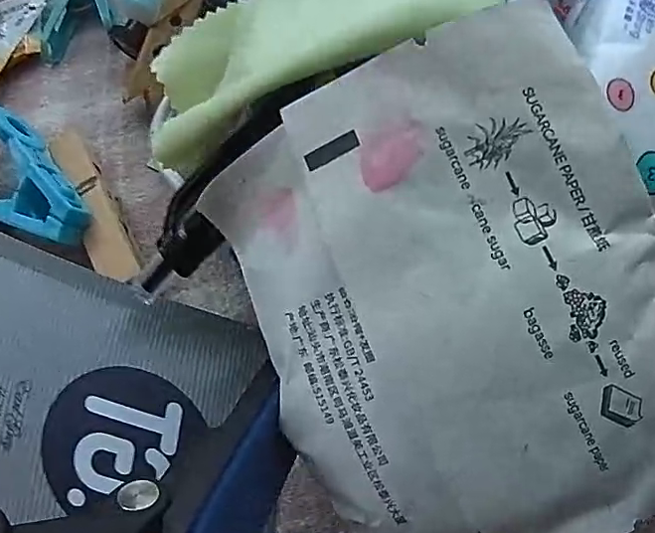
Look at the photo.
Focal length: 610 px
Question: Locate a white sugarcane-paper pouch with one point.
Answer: <485, 284>

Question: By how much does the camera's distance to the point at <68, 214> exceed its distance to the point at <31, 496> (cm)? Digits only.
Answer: 3.8

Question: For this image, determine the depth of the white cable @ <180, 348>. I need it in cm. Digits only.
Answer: White cable not found

